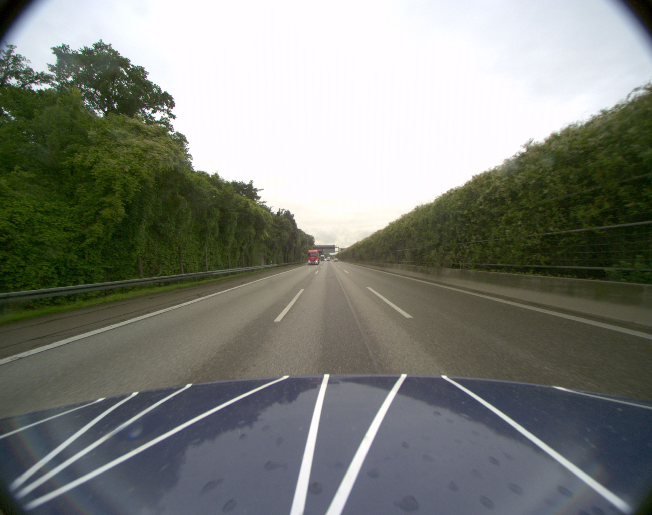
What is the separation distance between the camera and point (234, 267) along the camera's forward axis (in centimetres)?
2731

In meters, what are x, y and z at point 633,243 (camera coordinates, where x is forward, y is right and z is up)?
(5.11, 6.82, 0.37)

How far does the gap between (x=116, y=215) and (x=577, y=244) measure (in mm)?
17319

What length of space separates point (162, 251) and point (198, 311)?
10.4 meters

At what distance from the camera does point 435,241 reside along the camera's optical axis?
13654 millimetres

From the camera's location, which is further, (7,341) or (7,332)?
(7,332)

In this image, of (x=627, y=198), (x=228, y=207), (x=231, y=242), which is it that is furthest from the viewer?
(x=231, y=242)

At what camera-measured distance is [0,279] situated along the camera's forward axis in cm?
797

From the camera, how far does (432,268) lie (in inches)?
530

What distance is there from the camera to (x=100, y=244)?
1101cm

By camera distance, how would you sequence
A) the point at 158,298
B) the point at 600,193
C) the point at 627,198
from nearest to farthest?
the point at 627,198
the point at 600,193
the point at 158,298

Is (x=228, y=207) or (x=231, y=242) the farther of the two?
(x=231, y=242)

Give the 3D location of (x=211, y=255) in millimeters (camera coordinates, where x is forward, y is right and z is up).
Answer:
(22494, -11357, 411)

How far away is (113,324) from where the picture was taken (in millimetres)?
6375

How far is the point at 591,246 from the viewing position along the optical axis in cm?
594

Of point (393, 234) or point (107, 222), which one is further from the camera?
point (393, 234)

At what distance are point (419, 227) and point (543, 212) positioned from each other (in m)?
9.13

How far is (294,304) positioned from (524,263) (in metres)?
8.15

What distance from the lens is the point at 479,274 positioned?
1005cm

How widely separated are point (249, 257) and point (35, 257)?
22629 millimetres

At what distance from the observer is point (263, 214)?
97.5 ft

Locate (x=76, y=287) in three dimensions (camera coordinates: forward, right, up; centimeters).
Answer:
(1062, -1164, -125)

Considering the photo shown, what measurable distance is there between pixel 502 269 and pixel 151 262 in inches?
746
